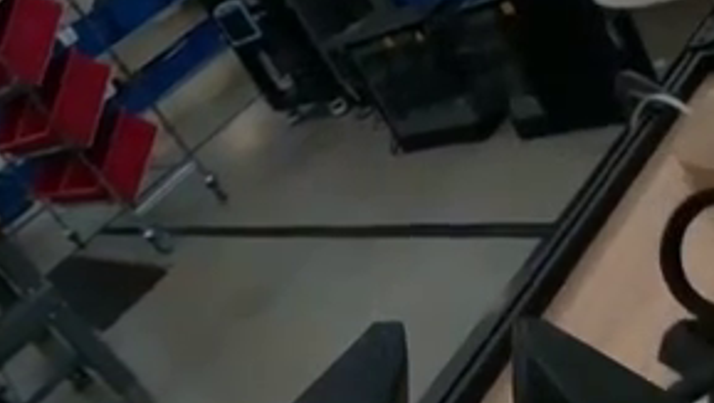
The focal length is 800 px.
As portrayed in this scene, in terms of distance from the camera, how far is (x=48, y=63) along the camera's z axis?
143.07 inches

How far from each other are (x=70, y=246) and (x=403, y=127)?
2.54 metres

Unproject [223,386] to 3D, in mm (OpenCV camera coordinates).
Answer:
(-433, 603, 2600)

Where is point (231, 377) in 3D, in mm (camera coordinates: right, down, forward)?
(-416, 580, 2641)

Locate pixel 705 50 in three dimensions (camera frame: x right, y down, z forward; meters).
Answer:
(0.334, -0.144, 0.760)

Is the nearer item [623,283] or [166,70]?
[623,283]

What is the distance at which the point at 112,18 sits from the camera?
4.80 metres

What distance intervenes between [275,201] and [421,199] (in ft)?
3.37

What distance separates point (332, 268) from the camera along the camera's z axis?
2.90 metres

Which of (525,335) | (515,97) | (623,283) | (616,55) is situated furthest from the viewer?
(515,97)

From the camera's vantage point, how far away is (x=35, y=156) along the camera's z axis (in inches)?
148.90

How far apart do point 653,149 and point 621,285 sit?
17.7cm

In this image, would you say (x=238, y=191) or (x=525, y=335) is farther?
(x=238, y=191)

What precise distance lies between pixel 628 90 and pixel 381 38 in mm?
2403

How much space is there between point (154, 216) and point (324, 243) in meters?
1.76

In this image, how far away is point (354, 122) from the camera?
4116 millimetres

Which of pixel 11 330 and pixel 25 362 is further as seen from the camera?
pixel 25 362

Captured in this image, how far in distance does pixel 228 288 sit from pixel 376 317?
0.99 m

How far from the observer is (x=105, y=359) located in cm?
274.2

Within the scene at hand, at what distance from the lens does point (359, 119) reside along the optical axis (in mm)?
4103

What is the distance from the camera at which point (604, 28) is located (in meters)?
2.44

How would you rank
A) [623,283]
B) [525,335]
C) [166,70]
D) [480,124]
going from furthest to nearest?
[166,70]
[480,124]
[623,283]
[525,335]

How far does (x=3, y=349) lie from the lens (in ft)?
8.44
